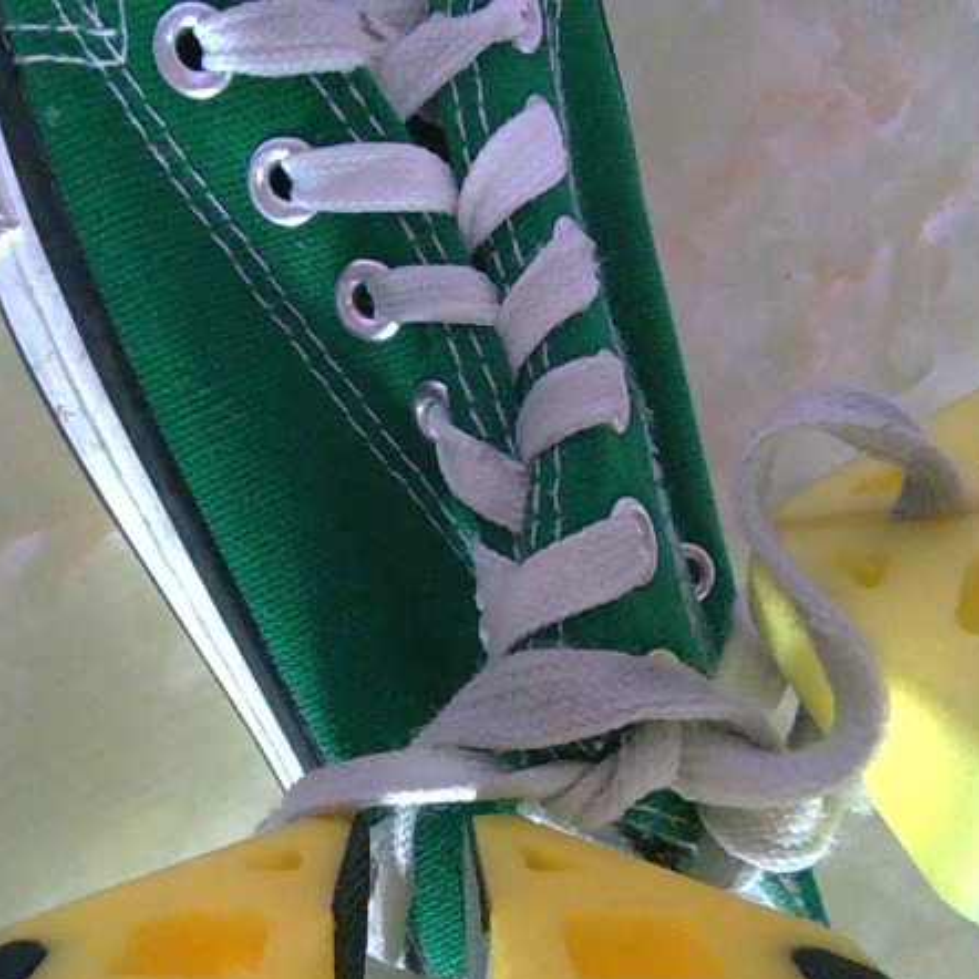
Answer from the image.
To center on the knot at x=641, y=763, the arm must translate right.
